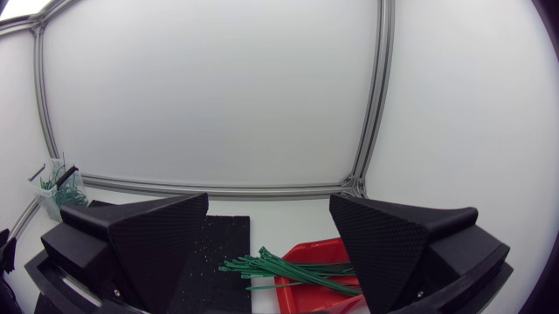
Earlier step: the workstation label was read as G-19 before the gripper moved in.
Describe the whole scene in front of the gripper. Two black ridged gripper jaws reach into a white-walled enclosure with a metal frame. Between them, a bunch of green cable ties lies across a red tray, next to a dark speckled mat. At the far left, a clear container holds more thin green strands.
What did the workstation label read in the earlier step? The workstation label read G-19.
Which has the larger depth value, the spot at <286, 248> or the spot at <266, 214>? The farther one is the spot at <266, 214>.
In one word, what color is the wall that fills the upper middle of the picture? White
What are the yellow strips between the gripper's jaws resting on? The strips are green, and they rest on a red tray.
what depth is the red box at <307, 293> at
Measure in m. It's roughly 0.343 m from the lens.
